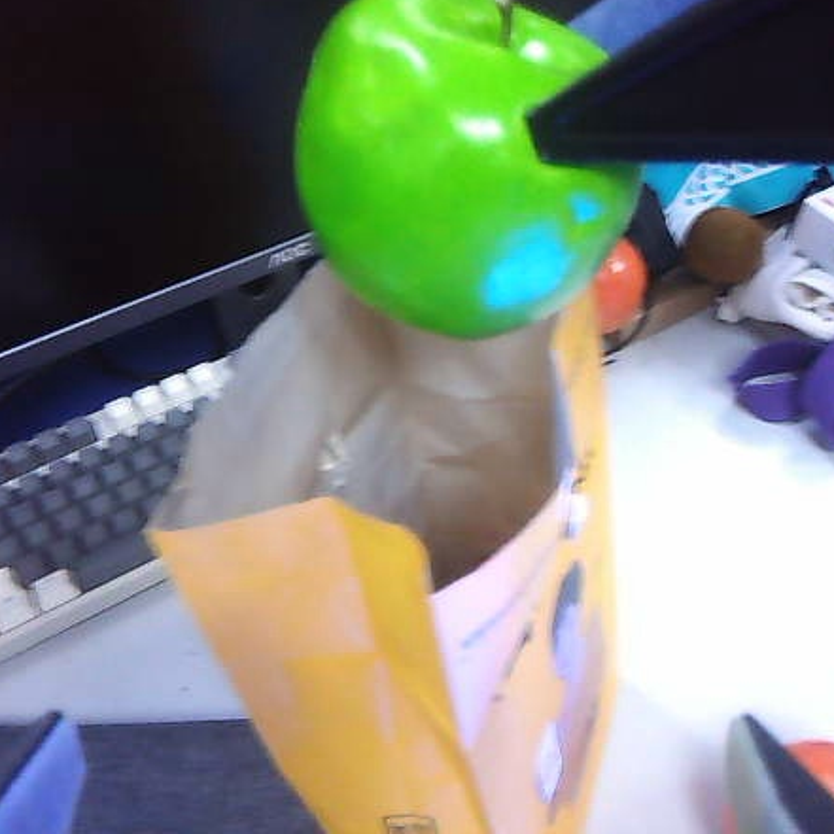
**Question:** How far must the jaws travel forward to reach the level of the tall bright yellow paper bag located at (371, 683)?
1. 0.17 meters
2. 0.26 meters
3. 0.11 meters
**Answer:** 3. 0.11 meters

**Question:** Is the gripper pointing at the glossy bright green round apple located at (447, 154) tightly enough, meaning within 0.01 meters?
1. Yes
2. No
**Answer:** 2. No

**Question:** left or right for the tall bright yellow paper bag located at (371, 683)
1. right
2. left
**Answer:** 2. left

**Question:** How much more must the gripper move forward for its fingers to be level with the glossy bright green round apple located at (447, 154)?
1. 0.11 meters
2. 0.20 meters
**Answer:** 1. 0.11 meters

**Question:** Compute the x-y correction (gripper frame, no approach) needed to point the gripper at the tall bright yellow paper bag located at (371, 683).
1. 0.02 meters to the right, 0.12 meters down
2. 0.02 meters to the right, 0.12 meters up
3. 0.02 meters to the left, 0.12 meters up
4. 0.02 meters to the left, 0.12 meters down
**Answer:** 4. 0.02 meters to the left, 0.12 meters down

